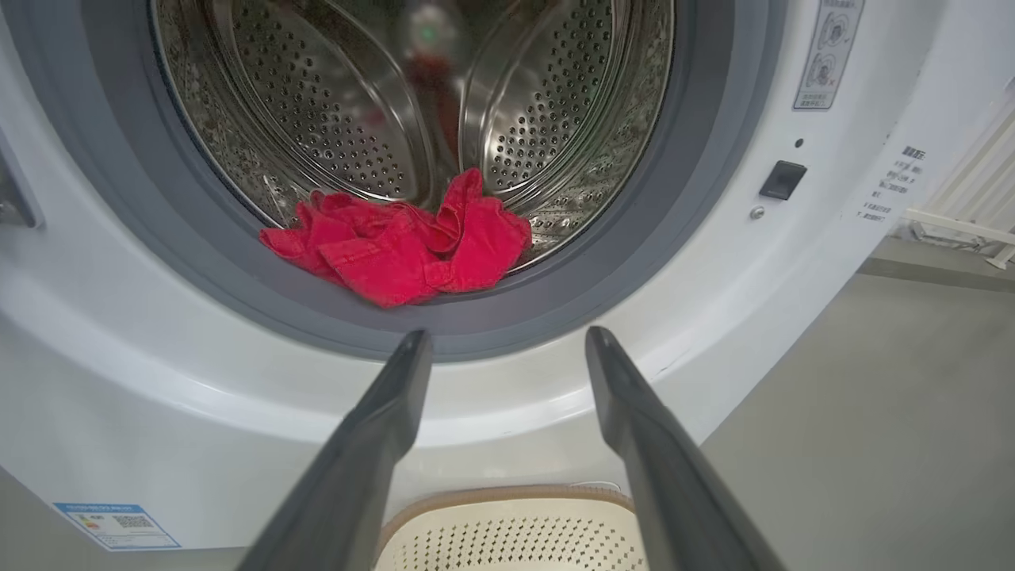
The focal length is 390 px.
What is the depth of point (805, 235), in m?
0.250
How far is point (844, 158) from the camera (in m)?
0.222
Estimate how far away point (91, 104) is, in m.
0.149
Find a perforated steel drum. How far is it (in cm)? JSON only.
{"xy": [357, 104], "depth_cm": 48.7}
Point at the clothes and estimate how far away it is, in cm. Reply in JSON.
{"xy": [400, 246], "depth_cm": 29.6}
